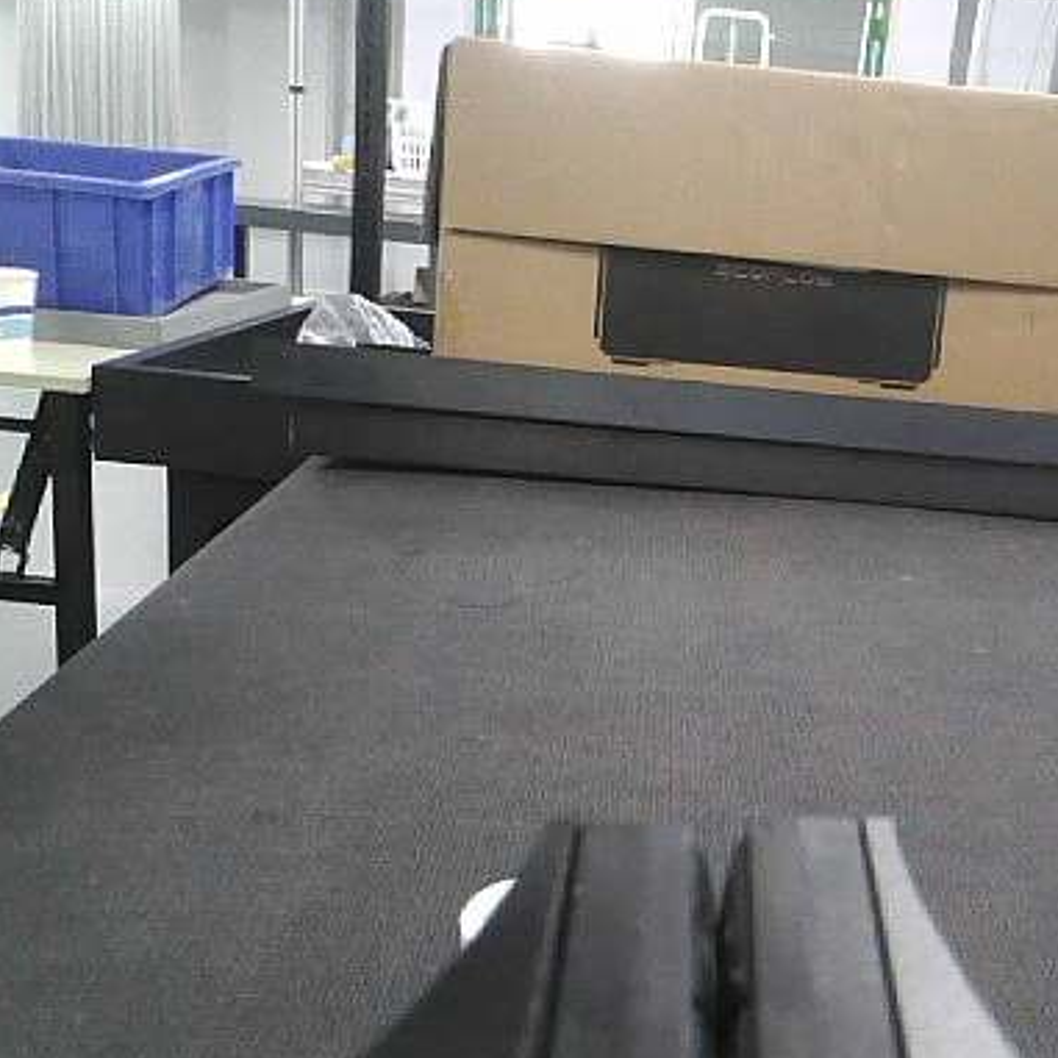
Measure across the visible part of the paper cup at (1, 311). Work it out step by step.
Physical size: about 9.2 cm
Endpoints: (1, 267), (1, 356)
Size in pixels = 356 - 267 = 89 px
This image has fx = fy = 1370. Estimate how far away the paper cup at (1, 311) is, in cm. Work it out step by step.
Distance = focal length * physical size / size in pixels = 1370 * 9.2 / 89 = 141.6 cm
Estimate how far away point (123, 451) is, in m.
1.348
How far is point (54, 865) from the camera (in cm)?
43.8
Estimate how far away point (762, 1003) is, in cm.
8.7
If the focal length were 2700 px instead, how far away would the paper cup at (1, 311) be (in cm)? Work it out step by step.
Distance = focal length * physical size / size in pixels = 2700 * 9.2 / 89 = 279.1 cm
